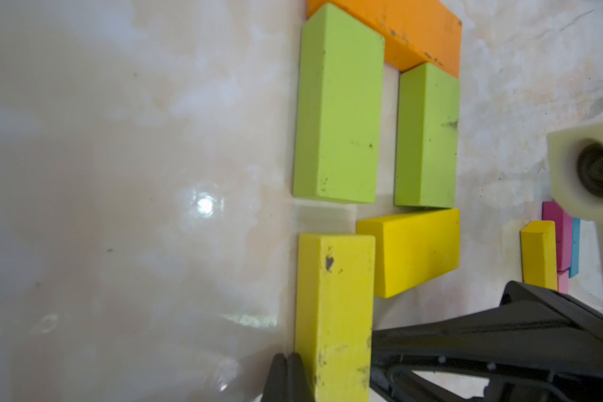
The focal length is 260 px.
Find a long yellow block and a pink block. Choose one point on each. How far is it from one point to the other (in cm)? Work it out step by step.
Long yellow block: at (538, 234), depth ≈ 21.0 cm
Pink block: at (553, 213), depth ≈ 24.0 cm
Offset across the image ≈ 4.6 cm
Depth offset = 24.0 - 21.0 = 3.0 cm
Straight-line distance = √(offset across the image² + depth offset²) = √(4.6² + 3.0²) = 5.5 cm
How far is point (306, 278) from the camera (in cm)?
9.1
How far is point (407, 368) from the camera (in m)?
0.10
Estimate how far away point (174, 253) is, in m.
0.08
